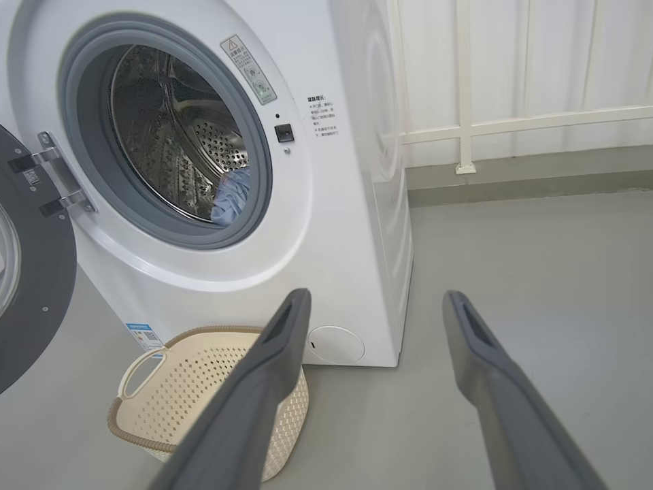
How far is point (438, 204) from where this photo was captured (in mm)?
1199

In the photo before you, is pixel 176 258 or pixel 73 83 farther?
pixel 176 258

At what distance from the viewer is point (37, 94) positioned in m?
0.52

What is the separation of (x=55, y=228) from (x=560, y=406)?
0.84m

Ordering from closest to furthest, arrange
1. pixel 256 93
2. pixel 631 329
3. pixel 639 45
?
pixel 256 93 → pixel 631 329 → pixel 639 45

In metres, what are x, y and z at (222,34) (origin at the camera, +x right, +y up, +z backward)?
(-0.122, 0.248, -0.402)

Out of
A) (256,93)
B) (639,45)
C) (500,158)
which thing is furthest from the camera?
(500,158)

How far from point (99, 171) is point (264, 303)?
1.120ft

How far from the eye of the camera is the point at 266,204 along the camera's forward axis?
0.52 m

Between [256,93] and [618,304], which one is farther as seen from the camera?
[618,304]

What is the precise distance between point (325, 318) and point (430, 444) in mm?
254

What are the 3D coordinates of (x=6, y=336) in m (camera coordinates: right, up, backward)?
(-0.457, -0.131, -0.509)

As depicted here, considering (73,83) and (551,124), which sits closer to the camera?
(73,83)

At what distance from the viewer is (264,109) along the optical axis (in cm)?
43.7

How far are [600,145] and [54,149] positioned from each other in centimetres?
154.9

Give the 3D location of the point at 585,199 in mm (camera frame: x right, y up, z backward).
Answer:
(867, 154, -1010)

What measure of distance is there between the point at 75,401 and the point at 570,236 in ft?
4.26

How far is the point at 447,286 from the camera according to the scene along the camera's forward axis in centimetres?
80.6

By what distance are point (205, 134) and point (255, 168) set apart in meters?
0.41

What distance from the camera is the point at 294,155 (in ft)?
1.50

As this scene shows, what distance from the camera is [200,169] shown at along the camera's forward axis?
2.760 feet

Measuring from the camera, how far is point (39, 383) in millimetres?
876

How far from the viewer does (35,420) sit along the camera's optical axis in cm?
76.5
